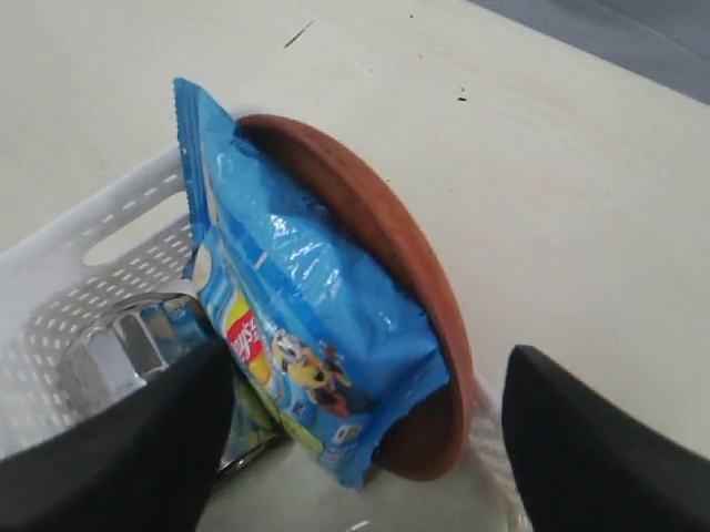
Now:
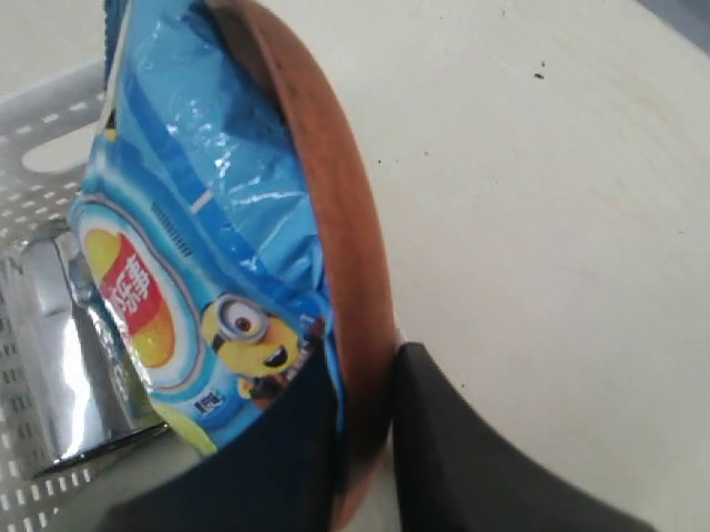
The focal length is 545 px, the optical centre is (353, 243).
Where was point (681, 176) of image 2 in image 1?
[595, 153]
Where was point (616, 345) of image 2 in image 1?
[581, 301]
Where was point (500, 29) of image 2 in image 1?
[421, 68]
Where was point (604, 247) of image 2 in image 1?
[550, 224]
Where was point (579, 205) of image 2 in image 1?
[521, 195]
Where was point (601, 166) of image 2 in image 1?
[530, 160]
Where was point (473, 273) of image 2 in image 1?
[451, 271]
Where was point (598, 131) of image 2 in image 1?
[520, 132]
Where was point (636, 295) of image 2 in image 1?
[586, 256]
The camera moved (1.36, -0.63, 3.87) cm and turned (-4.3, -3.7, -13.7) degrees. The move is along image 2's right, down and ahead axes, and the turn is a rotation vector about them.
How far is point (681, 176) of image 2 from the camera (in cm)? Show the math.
Same point in image 1: (595, 153)
Lens distortion: small
Without the rotation = (595, 153) rotated by (4.3, 3.7, 13.7) degrees = (662, 174)
Parallax in x = 662 - 681 = -19 px
Pixels from centre = 662 - 353 = 309 px
Depth = (focal length * move right - pixels from centre * move ahead) / parallax = (545 * 1.36 - 309 * 3.87) / (-19) = (741.2 - 1195.83) / (-19) = -454.63 / (-19) = 23.9 cm
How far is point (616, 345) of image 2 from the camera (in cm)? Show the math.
Same point in image 1: (581, 301)
Lens distortion: small
Without the rotation = (581, 301) rotated by (4.3, 3.7, 13.7) degrees = (605, 319)
Parallax in y = 319 - 345 = -26 px
Pixels from centre = 319 - 243 = 76 px
Depth = (focal length * move down - pixels from centre * move ahead) / parallax = (545 * (-0.63) - 76 * 3.87) / (-26) = (-343.35 - 294.12) / (-26) = -637.47 / (-26) = 24.5 cm
